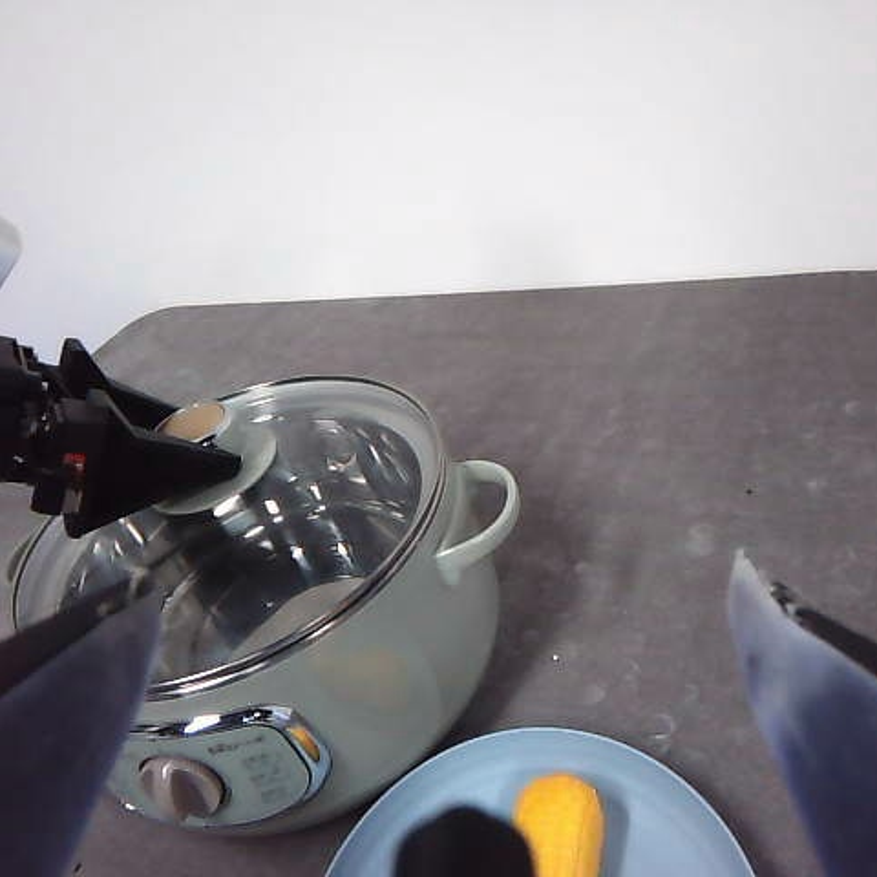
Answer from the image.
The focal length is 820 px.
I need to know whether the steamer is less than 20 cm from the hand's fingertips. (Y/N)
Answer: N
Give the distance from the end effector fingertips to the lid. Measure in cm. Number only.
Answer: 41.4
Are my finger tips less than 37 cm off from the corn? (Y/N)
Answer: Y
Is the plate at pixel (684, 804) still farther away than 14 cm along the line the tool tip is pointing? (Y/N)
Answer: Y
You're trying to reach the plate. Move left or right?
Answer: right
